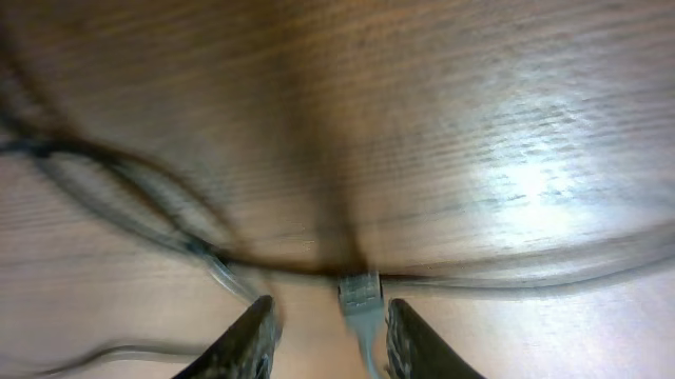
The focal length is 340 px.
Compute the depth of point (127,237) in camera coordinates. -> Maybe 11.2 centimeters.
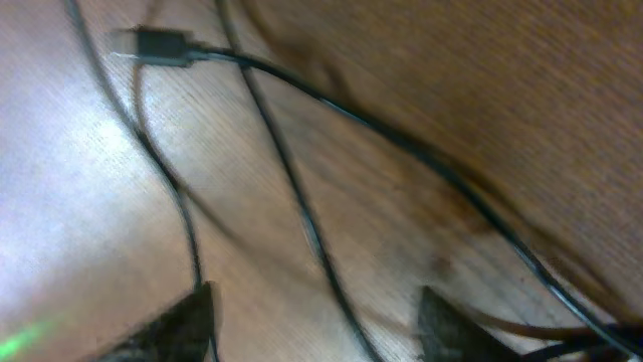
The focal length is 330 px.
Compute the depth of point (132,139) in camera coordinates. -> Maybe 14.5 centimeters.
